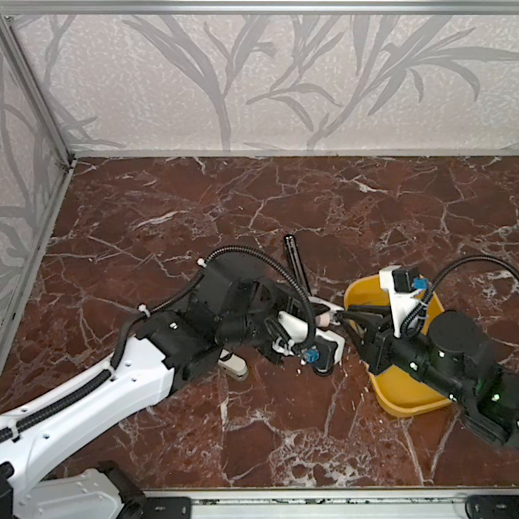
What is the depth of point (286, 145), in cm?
126.3
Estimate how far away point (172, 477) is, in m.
0.80
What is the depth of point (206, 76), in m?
1.12
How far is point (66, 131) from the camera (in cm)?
121.4
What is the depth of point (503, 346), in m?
0.94
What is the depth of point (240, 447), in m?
0.83
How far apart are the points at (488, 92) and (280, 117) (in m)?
0.47
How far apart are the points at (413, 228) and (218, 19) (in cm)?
58.2
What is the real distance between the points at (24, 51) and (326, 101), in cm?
62.9
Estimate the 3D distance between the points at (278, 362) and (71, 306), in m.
0.50
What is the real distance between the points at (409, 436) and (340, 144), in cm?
67.2
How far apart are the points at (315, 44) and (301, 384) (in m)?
0.66
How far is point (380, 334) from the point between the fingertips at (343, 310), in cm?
10.8
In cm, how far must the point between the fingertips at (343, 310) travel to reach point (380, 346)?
11.2
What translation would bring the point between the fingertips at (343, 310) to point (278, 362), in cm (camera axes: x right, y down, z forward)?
-9.8, 4.7, -10.0
